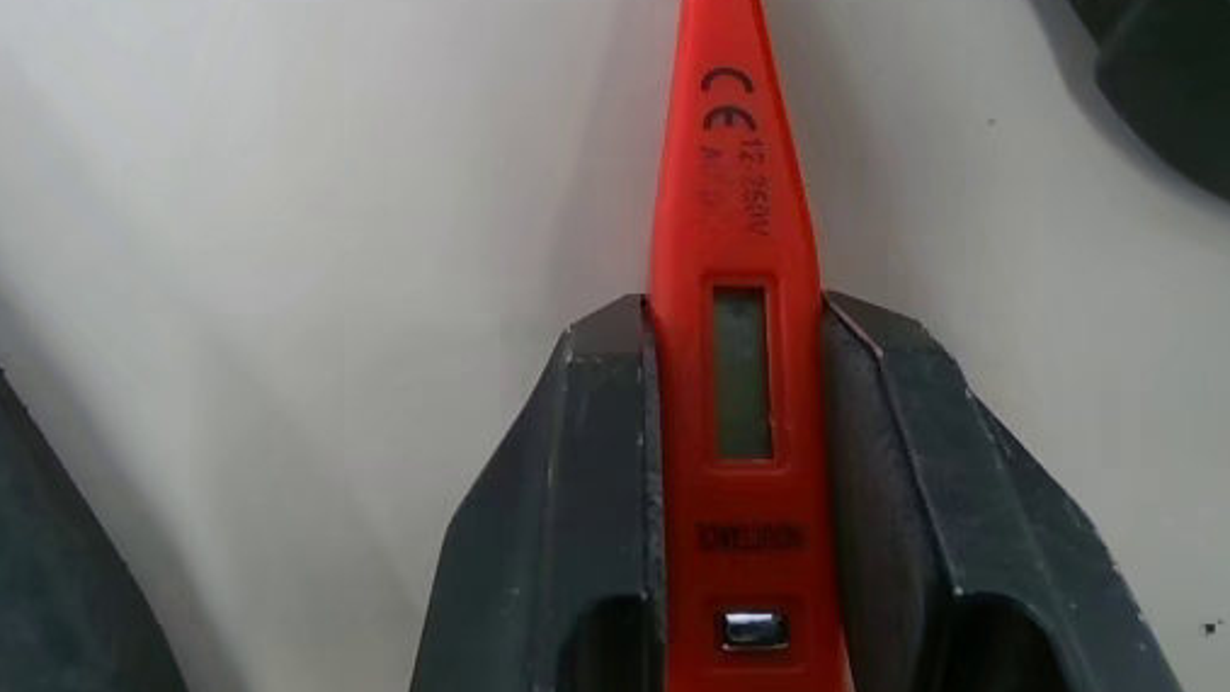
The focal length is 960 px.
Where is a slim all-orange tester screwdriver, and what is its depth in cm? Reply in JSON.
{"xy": [724, 248], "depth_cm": 8.9}
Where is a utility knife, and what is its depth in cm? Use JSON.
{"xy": [15, 666], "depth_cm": 7.8}
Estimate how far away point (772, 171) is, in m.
0.091
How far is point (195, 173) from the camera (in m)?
0.101
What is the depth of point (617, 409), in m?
0.072
